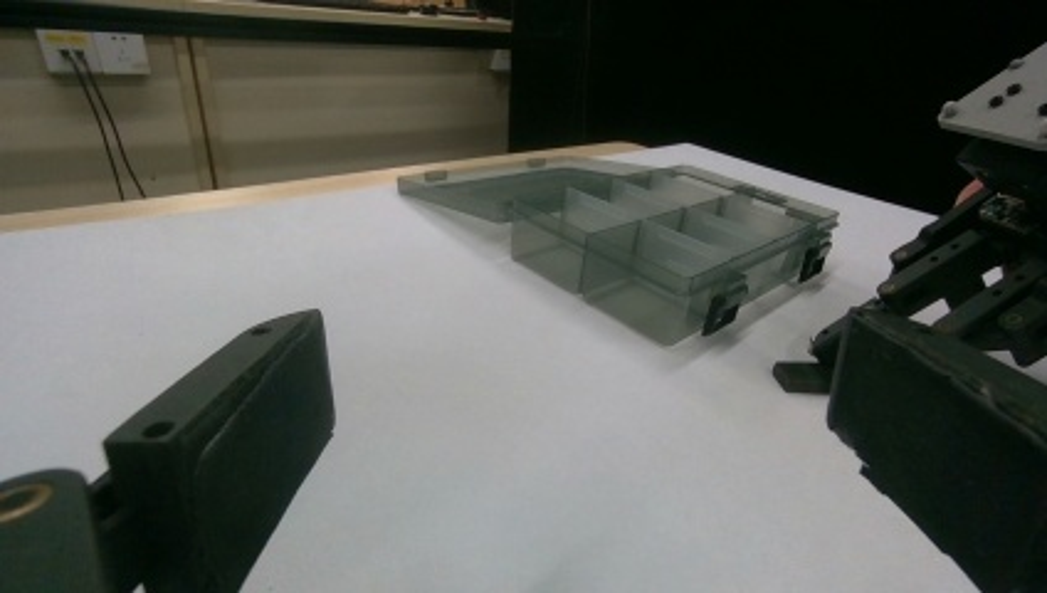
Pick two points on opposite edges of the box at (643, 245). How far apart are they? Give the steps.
True size ≈ 29.8 cm
Opposite edges: (410, 175), (779, 286)
Size in pixels = √((779 − 410)² + (286 − 175)²) = 385 px
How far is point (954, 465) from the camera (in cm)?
6.8
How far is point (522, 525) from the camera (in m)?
0.175
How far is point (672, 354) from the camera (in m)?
0.272
